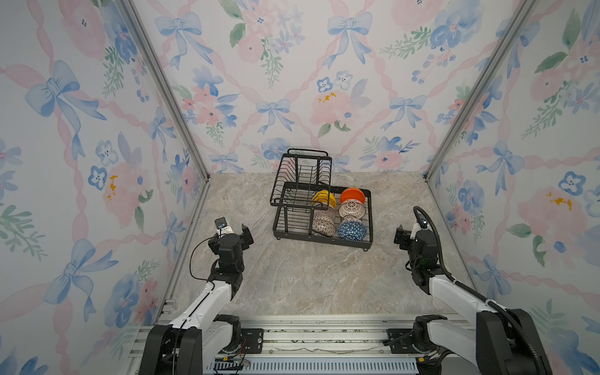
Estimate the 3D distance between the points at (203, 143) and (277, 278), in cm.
72.0
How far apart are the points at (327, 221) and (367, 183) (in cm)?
41.0
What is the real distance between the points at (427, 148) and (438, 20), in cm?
52.8
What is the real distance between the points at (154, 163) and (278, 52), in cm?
60.1
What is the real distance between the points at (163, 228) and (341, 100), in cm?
88.2
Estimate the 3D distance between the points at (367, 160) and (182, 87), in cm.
88.7
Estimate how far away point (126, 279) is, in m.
0.704
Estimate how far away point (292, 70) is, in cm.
87.6
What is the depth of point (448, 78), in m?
0.890
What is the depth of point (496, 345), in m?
0.418
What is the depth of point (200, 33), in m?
0.778
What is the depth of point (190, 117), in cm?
100.5
